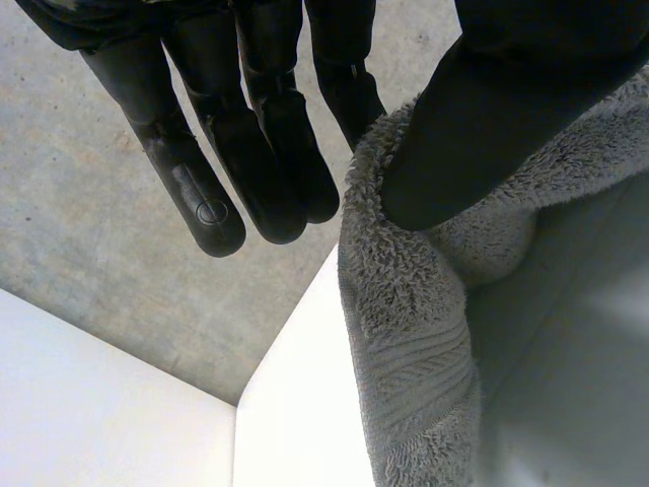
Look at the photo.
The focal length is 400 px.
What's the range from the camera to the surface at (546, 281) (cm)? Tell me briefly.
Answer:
Roughly 24.2cm from the viewpoint.
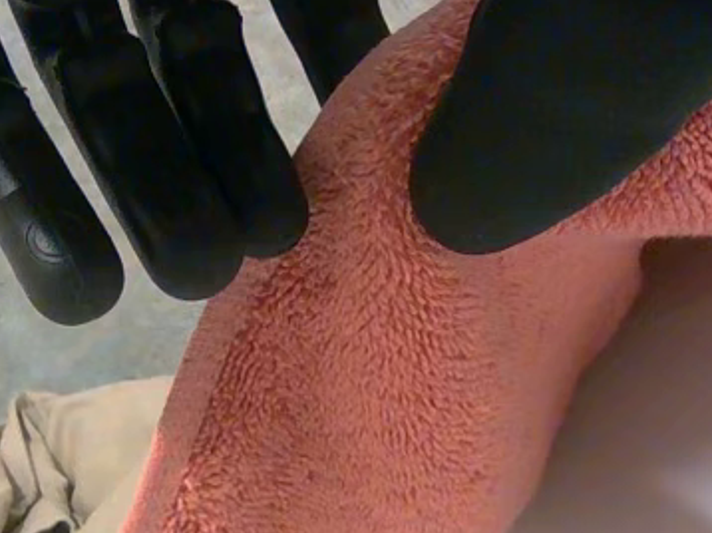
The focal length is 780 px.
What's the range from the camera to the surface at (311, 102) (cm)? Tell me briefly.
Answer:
Roughly 65.7cm from the viewpoint.
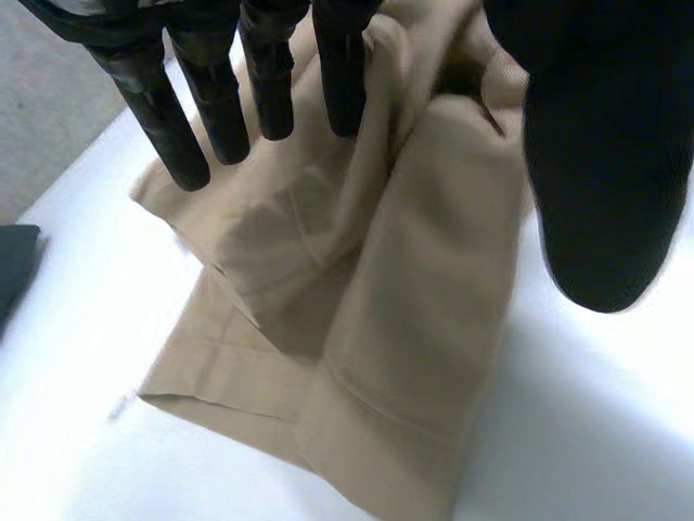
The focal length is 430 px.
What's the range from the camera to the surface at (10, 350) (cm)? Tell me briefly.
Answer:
Roughly 41.2cm from the viewpoint.
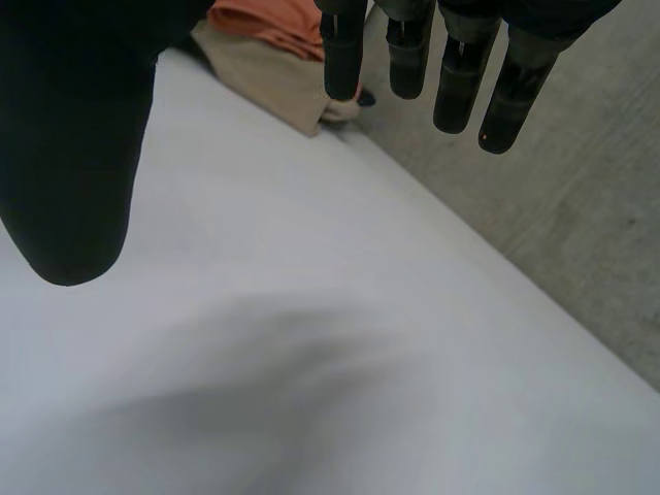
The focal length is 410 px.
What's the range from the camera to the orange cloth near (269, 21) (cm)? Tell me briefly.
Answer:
Roughly 58.8cm from the viewpoint.
